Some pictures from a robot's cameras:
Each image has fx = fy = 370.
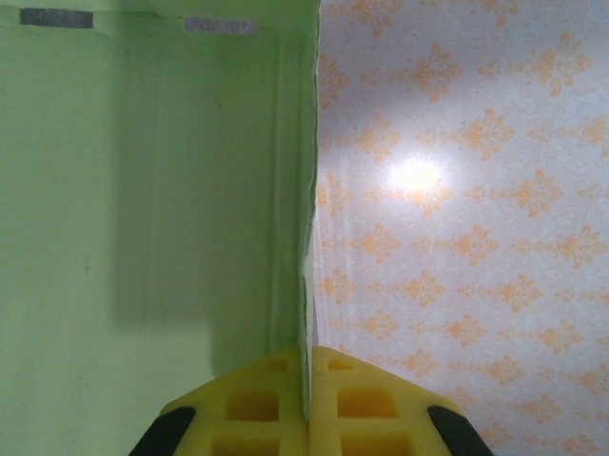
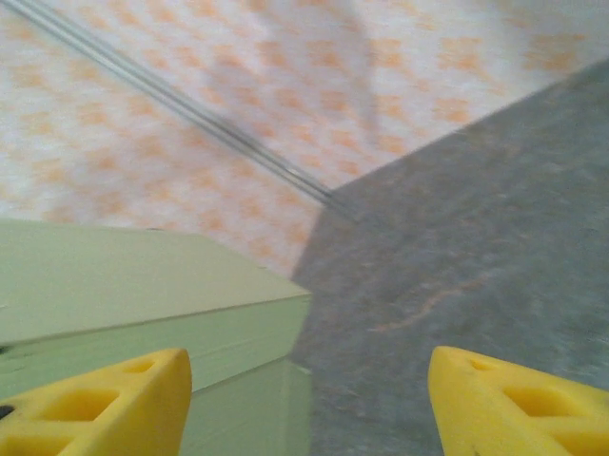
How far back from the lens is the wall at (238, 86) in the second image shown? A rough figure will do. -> 69 cm
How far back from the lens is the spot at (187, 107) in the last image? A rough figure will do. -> 80 cm
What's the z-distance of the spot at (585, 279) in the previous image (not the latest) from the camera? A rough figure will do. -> 47 cm
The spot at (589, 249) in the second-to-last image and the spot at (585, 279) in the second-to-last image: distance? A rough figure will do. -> 4 cm
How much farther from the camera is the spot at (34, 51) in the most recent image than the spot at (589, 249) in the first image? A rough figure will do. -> 26 cm
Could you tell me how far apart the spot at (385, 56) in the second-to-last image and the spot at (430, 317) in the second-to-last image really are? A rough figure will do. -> 36 cm
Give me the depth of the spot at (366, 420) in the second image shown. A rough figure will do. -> 40 cm
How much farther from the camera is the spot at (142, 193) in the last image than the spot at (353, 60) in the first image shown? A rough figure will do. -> 34 cm
